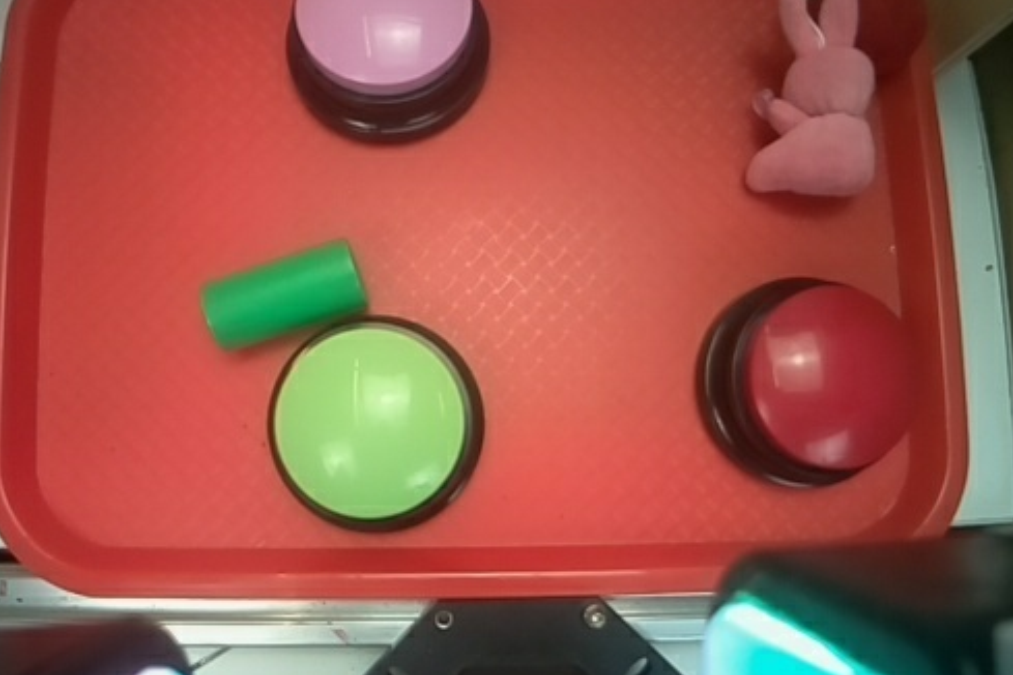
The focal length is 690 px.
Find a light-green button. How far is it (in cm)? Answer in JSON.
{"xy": [373, 423], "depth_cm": 25.4}
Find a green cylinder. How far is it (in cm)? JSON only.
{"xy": [280, 297], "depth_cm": 26.3}
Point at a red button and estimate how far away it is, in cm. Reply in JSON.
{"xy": [825, 375], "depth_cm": 25.9}
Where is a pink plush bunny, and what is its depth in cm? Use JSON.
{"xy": [813, 108], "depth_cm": 26.7}
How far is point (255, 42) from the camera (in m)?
0.296
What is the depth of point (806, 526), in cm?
28.9
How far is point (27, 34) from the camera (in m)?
0.283
